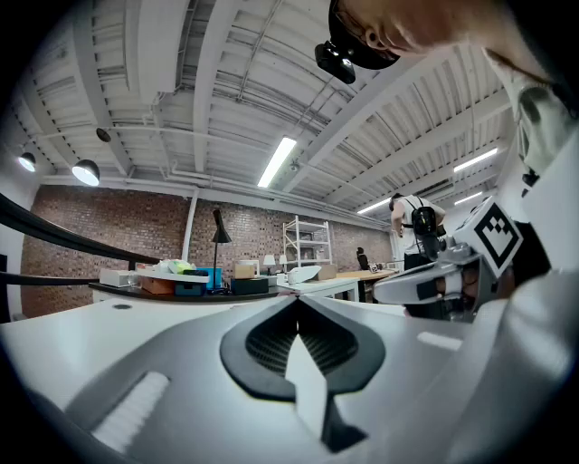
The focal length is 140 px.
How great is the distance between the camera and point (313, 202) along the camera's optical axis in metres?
3.72

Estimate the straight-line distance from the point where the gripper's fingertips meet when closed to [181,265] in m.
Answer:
0.83

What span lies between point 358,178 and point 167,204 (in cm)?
446.7

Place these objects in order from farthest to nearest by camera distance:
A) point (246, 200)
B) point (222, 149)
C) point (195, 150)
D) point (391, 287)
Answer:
point (246, 200)
point (222, 149)
point (195, 150)
point (391, 287)

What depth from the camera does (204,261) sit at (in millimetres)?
2413

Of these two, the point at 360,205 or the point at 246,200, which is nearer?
the point at 246,200

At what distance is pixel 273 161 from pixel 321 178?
1706 mm

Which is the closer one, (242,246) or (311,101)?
(311,101)

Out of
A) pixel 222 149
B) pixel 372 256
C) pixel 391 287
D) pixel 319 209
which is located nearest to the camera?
pixel 391 287

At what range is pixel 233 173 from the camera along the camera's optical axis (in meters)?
2.89

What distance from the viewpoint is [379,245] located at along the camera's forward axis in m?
5.93

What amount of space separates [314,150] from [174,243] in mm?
3159

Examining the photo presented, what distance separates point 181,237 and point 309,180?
10.479ft

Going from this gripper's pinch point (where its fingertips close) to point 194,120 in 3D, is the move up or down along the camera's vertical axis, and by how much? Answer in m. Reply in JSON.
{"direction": "up", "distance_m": 1.528}

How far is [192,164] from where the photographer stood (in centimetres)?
238.4

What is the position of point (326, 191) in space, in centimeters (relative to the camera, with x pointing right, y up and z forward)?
(97.1, 110.0, 388.6)

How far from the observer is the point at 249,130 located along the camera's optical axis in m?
1.92

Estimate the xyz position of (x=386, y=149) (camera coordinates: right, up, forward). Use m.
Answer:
(1.922, 1.626, 2.265)

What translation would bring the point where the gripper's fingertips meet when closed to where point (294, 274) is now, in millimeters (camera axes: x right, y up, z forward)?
(3, -272, 854)

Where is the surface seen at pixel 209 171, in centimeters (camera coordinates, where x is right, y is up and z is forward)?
(-190.7, 131.1, 271.9)

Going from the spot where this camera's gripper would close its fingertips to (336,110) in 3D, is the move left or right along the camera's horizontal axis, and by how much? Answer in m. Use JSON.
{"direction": "right", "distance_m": 0.636}

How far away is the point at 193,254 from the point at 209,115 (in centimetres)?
244.9

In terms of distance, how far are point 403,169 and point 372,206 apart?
4.679 feet

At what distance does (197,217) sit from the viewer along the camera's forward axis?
2.56 meters

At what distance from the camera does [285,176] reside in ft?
9.90

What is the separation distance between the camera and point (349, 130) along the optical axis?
167.6 centimetres

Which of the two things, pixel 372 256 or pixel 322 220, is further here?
pixel 372 256
